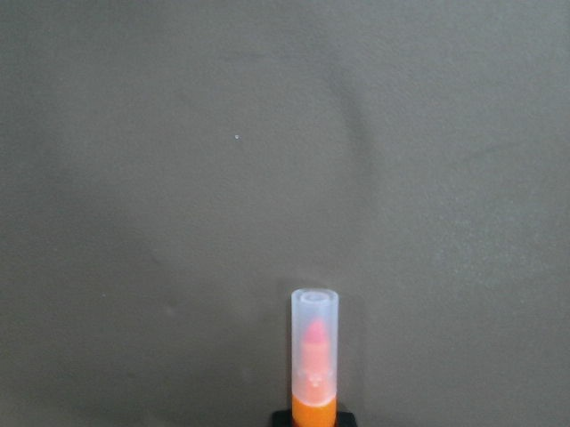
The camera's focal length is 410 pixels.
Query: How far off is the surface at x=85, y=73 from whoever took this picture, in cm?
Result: 13.1 centimetres.
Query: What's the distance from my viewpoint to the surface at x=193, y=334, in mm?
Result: 146 millimetres.
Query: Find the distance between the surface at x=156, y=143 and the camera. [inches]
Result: 5.3 inches.
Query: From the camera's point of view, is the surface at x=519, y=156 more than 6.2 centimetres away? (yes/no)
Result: Yes.
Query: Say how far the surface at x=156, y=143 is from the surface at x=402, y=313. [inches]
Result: 4.1 inches.
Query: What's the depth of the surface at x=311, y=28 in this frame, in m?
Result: 0.131 metres.
